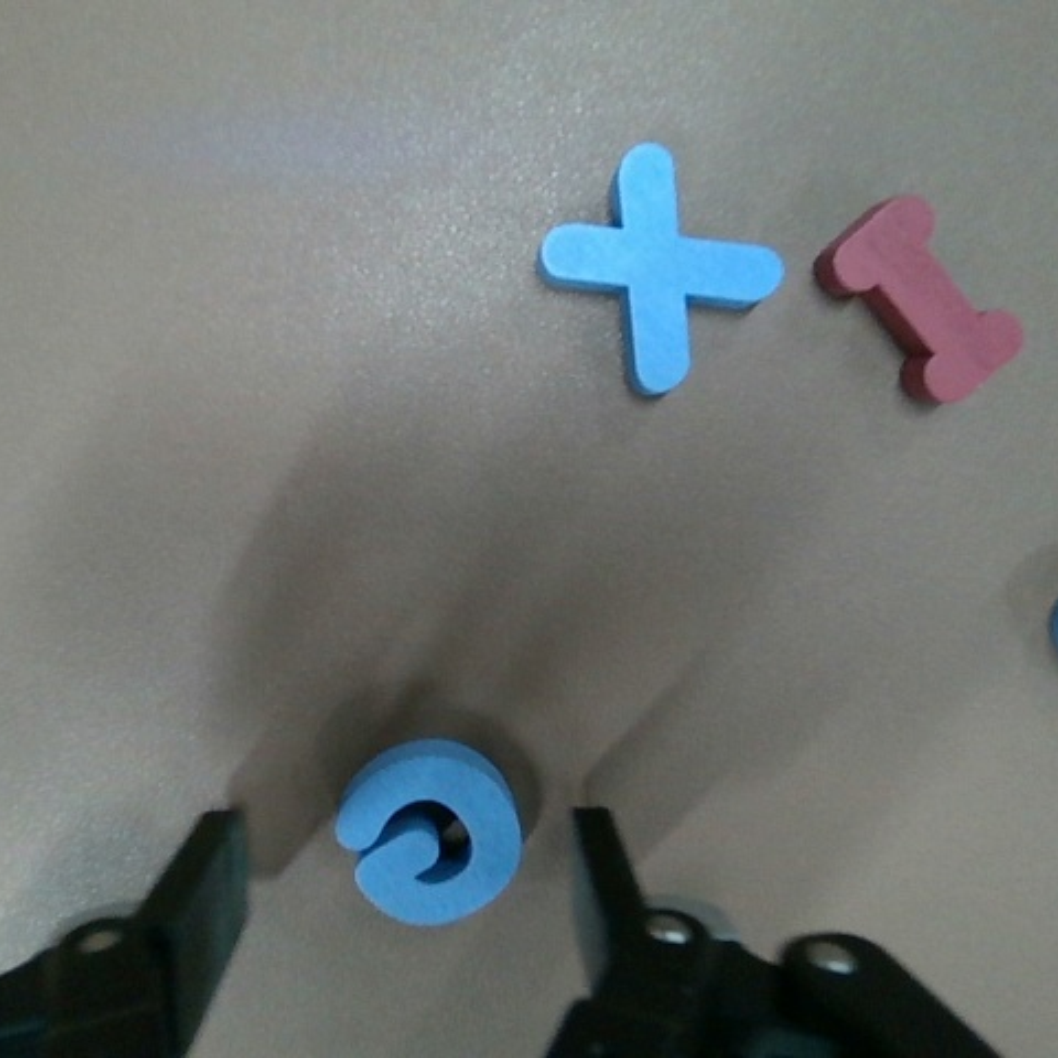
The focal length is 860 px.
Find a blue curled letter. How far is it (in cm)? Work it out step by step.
Pixel: (430, 829)
Edges: (395, 747), (466, 915)
Apparent span = sqrt((466 - 395)**2 + (915 - 747)**2) = 182 px
Physical span ~ 3.3 cm
Depth = focal length * physical span / apparent span = 860 * 3.3 / 182 = 15.6 cm
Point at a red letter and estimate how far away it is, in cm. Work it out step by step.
Pixel: (920, 298)
Edges: (855, 223), (984, 379)
Apparent span = sqrt((984 - 855)**2 + (379 - 223)**2) = 202 px
Physical span ~ 3.3 cm
Depth = focal length * physical span / apparent span = 860 * 3.3 / 202 = 14.0 cm
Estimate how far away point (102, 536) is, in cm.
14.6
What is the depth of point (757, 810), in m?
0.15
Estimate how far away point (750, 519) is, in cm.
14.6
